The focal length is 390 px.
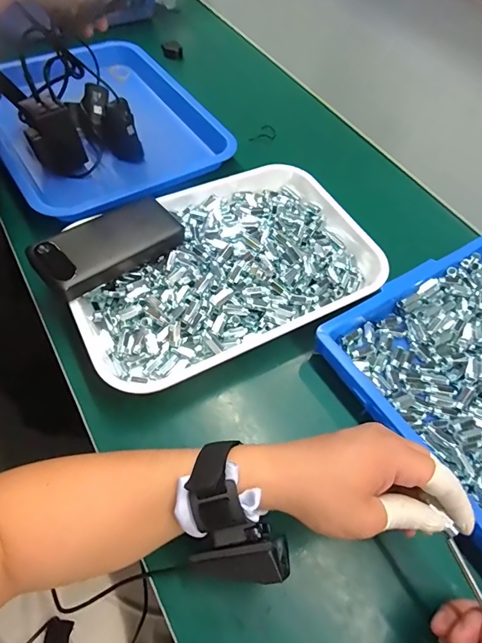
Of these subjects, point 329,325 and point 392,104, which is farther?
point 392,104

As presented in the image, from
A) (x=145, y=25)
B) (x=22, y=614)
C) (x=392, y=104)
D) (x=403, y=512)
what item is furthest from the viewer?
(x=145, y=25)

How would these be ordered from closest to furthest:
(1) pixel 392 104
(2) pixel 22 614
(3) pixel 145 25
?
1. (2) pixel 22 614
2. (1) pixel 392 104
3. (3) pixel 145 25

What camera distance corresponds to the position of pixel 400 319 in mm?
448

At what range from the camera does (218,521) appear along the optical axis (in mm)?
270

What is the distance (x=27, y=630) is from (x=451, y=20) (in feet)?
2.997

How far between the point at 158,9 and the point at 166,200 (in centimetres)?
67.5

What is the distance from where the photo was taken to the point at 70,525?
284mm

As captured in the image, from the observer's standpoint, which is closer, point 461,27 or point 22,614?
point 22,614

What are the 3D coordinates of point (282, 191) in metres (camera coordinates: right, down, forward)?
(0.060, -0.189, 0.569)

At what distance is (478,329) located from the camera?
1.470 feet

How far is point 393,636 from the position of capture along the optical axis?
1.018 feet

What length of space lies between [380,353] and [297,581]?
0.771 ft

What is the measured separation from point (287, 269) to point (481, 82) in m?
0.462

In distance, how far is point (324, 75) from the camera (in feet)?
2.241

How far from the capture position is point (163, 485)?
0.988ft

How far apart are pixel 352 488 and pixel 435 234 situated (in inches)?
19.61

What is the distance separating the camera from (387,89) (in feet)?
2.134

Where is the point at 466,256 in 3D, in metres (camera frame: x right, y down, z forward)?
(0.277, -0.080, 0.482)

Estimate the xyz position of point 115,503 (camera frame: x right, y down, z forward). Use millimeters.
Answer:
(-94, 136, 294)

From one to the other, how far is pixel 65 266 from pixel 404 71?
0.603m

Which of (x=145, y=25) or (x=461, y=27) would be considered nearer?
(x=461, y=27)

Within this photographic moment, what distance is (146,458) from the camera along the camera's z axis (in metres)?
0.309
